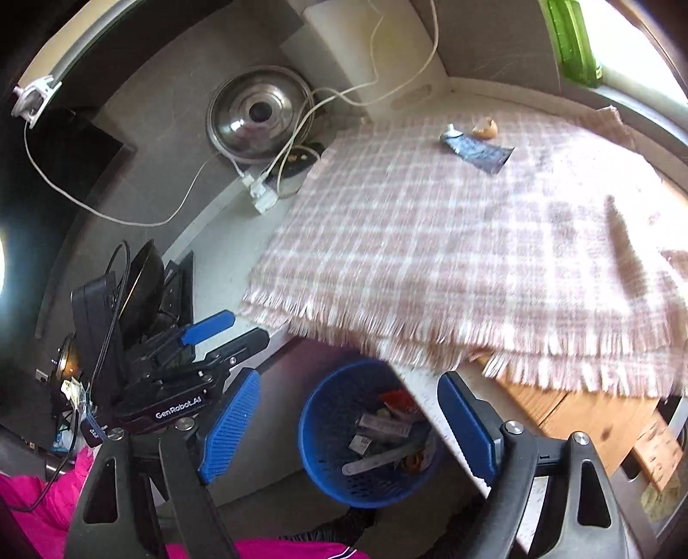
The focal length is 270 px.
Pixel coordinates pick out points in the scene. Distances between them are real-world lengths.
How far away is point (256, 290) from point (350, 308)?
0.178 m

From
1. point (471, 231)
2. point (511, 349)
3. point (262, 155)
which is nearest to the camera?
point (511, 349)

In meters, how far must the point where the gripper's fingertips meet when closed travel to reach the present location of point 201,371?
0.111

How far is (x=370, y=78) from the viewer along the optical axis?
1.431ft

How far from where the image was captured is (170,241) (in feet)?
2.252

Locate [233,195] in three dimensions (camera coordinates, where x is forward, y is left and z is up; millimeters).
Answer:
(707, 345, 310)

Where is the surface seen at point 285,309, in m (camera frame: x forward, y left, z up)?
(0.351, 0.083, -0.016)

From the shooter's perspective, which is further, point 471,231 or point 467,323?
point 471,231

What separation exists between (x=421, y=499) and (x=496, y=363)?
2.805 ft

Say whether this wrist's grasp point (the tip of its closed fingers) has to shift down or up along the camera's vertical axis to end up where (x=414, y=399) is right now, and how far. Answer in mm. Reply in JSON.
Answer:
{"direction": "down", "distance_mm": 57}

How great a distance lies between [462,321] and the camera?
220mm

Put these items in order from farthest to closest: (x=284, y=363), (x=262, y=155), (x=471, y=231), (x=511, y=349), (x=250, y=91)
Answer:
(x=262, y=155), (x=250, y=91), (x=284, y=363), (x=471, y=231), (x=511, y=349)

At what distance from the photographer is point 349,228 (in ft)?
1.205

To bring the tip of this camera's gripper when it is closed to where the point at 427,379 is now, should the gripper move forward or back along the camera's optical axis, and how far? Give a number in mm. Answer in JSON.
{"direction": "forward", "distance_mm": 97}

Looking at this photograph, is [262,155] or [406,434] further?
[262,155]

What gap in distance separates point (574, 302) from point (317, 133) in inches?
29.55

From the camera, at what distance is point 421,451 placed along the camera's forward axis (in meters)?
0.479

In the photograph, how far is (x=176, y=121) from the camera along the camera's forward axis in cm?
48.8

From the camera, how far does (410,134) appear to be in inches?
17.38

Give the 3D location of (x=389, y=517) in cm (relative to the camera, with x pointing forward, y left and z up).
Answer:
(71.3, -15.8, -81.3)

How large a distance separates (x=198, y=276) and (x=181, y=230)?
0.252m

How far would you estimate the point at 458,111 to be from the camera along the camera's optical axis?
0.435 meters

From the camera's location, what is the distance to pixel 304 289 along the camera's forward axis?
0.351m

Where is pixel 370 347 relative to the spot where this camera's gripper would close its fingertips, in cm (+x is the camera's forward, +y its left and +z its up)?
(14.6, -2.3, -1.6)

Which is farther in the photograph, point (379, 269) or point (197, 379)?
point (379, 269)

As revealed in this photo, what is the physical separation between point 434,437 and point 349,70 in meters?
0.794

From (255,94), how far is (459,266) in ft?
2.215
